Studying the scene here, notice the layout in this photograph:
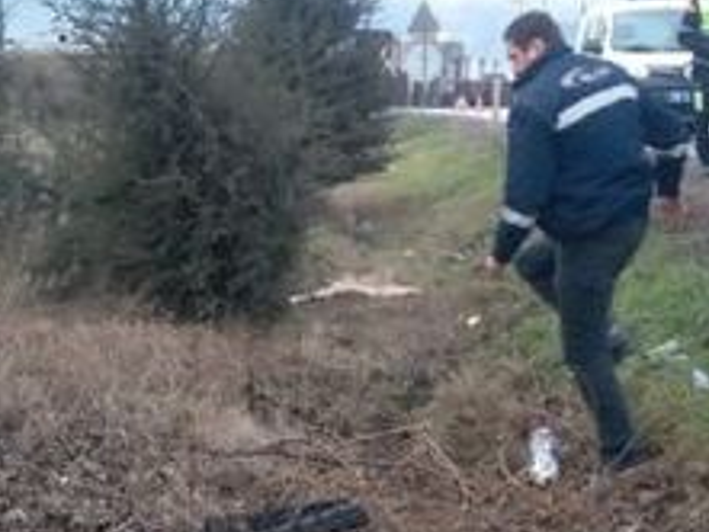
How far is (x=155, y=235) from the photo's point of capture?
40.4ft

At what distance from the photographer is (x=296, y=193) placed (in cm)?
1268

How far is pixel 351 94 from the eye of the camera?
21.0m

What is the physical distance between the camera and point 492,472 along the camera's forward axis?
7129 millimetres

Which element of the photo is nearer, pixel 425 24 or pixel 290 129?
pixel 290 129

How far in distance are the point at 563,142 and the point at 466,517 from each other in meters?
1.42

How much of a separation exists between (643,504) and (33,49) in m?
9.83

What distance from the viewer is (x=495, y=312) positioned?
36.8ft

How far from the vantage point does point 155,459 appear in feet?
23.0

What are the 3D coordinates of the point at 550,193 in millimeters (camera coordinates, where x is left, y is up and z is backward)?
(-700, 258, -6573)

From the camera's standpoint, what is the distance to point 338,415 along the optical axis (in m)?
9.03

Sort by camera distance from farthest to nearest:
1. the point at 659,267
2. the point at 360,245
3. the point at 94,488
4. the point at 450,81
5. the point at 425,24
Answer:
the point at 450,81
the point at 425,24
the point at 360,245
the point at 659,267
the point at 94,488

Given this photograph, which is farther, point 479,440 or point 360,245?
point 360,245

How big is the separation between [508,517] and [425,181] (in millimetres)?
17076

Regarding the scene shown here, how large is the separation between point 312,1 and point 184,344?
11237 mm

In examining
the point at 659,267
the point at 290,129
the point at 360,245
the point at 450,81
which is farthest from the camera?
the point at 450,81

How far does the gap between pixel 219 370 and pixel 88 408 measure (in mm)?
1815

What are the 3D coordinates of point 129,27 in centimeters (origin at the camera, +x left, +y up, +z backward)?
(155, 165, -1236)

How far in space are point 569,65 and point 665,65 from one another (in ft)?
42.7

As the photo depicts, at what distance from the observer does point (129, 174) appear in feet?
40.5

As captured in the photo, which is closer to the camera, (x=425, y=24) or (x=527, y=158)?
(x=527, y=158)

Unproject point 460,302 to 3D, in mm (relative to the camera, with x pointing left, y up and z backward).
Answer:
(-707, -251, -12206)

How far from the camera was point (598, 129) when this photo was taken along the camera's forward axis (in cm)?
653
